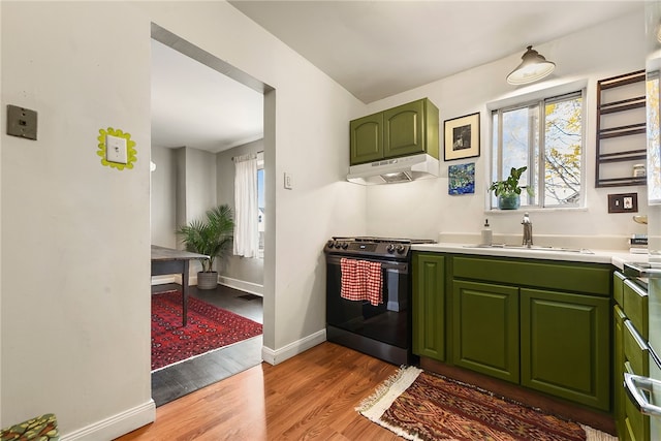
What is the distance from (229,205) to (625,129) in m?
4.96

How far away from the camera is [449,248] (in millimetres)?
1873

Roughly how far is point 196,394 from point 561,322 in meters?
2.16

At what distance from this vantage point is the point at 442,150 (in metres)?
2.57

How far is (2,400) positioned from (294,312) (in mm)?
1552

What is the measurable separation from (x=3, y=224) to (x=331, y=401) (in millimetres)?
1755

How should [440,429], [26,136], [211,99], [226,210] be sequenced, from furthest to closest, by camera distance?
[226,210], [211,99], [440,429], [26,136]

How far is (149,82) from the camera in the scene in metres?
1.46

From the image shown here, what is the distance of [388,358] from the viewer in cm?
211

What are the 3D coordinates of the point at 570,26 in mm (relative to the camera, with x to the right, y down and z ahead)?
(1683, -1361, 1918)

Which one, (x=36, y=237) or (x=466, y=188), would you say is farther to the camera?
(x=466, y=188)

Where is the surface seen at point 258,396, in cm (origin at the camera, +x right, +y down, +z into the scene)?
(-44, 108, 169)

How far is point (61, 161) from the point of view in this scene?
118 centimetres

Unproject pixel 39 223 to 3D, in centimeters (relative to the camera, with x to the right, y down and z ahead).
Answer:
(-120, 1, 113)

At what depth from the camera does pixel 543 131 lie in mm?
2211

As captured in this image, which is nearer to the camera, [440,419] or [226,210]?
[440,419]

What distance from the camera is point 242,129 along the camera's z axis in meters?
4.12

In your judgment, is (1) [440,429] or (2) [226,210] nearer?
(1) [440,429]

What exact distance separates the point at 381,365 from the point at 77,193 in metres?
2.13

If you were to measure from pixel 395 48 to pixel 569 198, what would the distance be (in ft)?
5.85

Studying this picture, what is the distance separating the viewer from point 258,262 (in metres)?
4.38

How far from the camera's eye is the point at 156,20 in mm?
1461

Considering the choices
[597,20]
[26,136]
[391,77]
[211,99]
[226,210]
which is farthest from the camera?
[226,210]
